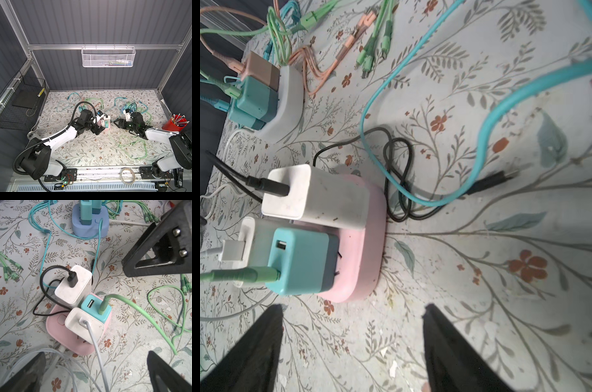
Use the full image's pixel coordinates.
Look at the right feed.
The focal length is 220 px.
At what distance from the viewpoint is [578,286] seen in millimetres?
125

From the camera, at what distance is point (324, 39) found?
30.8 centimetres

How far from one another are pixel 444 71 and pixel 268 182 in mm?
159

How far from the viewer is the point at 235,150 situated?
44.0 cm

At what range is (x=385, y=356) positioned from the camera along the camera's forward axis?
16.7 cm

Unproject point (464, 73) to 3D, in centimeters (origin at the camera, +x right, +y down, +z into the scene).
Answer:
(5.0, -8.7, 17.8)

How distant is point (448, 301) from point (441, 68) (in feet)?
0.546

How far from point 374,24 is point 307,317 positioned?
312mm

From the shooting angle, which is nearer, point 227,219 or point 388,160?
point 388,160

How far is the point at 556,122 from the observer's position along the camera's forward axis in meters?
0.143

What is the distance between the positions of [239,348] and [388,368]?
0.132 metres

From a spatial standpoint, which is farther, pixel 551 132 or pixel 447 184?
pixel 447 184

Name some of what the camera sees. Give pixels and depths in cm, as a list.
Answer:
- white socket (284, 98): 28.0 cm
- teal plug (302, 264): 13.9 cm
- large white plug (322, 200): 12.4 cm
- pink socket (370, 237): 16.5 cm

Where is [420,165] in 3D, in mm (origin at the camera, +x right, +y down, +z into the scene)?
(17, -23, 183)

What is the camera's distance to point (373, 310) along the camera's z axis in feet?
0.590

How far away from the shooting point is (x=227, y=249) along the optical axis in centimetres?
13.0

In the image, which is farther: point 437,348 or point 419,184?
point 419,184

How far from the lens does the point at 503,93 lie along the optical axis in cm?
16.1
